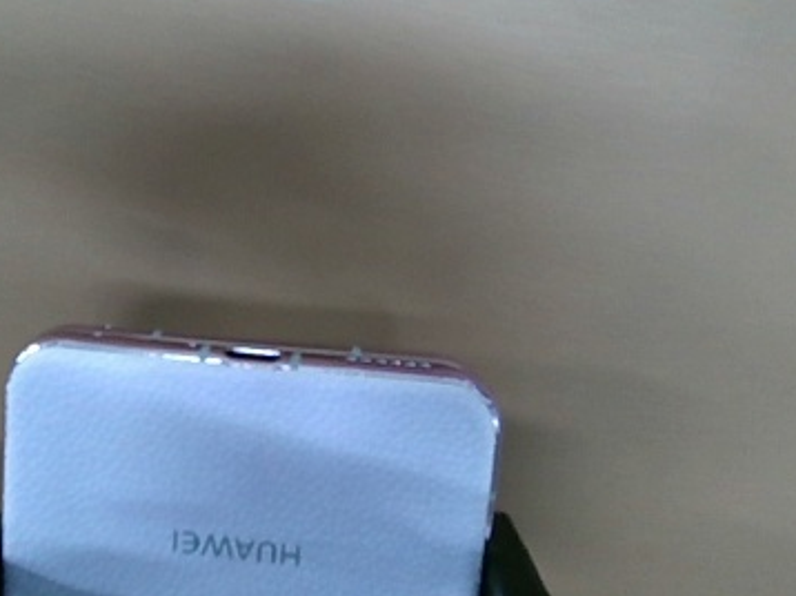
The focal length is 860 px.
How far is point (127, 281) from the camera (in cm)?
17.9
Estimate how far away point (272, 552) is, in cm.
12.8
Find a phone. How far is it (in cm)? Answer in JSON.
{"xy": [247, 528], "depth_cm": 12.8}
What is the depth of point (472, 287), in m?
0.176
